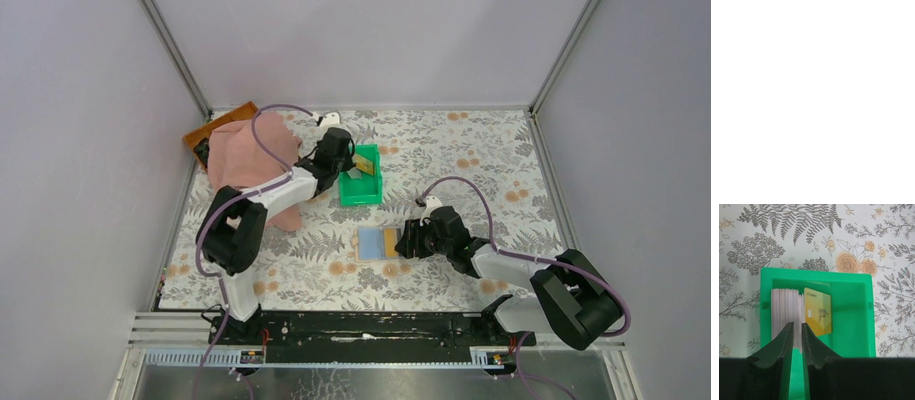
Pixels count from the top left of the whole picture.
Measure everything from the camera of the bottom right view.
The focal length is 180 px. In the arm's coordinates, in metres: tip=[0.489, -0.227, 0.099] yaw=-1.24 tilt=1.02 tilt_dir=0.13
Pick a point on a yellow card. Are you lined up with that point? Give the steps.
Yellow card: at (818, 312)
Where the gripper would land if it went straight down: (793, 325)
Gap right in the picture ~ 0.043 m
Gap up in the picture ~ 0.017 m
Picture right, in the arm's axes = (cos(yaw), sin(yaw)) = (cos(-1.24), sin(-1.24)) = (0.325, -0.946)
Picture up, in the arm's axes = (-sin(yaw), cos(yaw)) = (0.946, 0.325)
Move = gap right * picture right + gap up * picture up = 0.043 * (0.325, -0.946) + 0.017 * (0.946, 0.325) = (0.030, -0.035) m
New position = tip + move = (0.489, -0.227) + (0.030, -0.035) = (0.519, -0.262) m
Length of the move = sqrt(0.030**2 + (-0.035)**2) = 0.046 m
Lined up (within 0.02 m)? 0.046 >= 0.02, so no
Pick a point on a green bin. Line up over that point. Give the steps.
Green bin: at (818, 273)
Where the gripper would land if it went straight down: (793, 325)
Gap right in the picture ~ 0.025 m
Gap up in the picture ~ 0.052 m
Picture right, in the arm's axes = (cos(yaw), sin(yaw)) = (cos(-1.24), sin(-1.24)) = (0.325, -0.946)
Picture up, in the arm's axes = (-sin(yaw), cos(yaw)) = (0.946, 0.325)
Move = gap right * picture right + gap up * picture up = 0.025 * (0.325, -0.946) + 0.052 * (0.946, 0.325) = (0.057, -0.007) m
New position = tip + move = (0.489, -0.227) + (0.057, -0.007) = (0.546, -0.234) m
Length of the move = sqrt(0.057**2 + (-0.007)**2) = 0.057 m
Lined up to begin with (within 0.02 m)? 0.057 >= 0.02, so no
